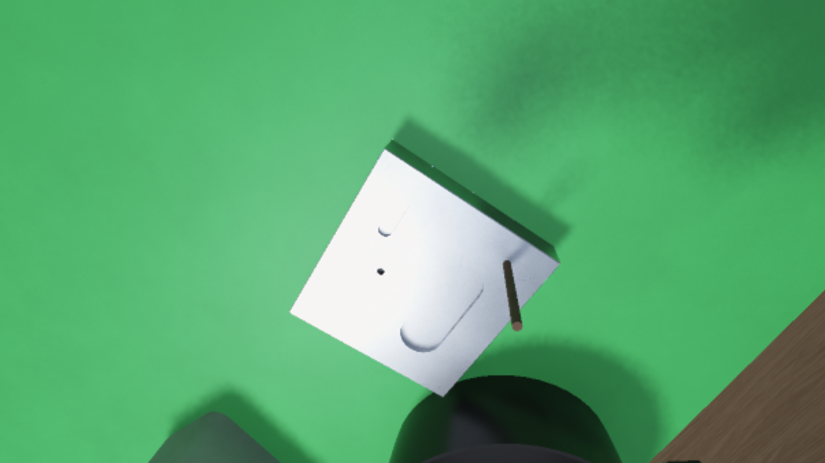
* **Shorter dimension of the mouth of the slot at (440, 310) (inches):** 0.9in
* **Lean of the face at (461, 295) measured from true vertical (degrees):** 90°
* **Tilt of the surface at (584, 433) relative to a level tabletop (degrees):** 87°
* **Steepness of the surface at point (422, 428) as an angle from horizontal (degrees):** 86°
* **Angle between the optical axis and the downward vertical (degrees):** 22°
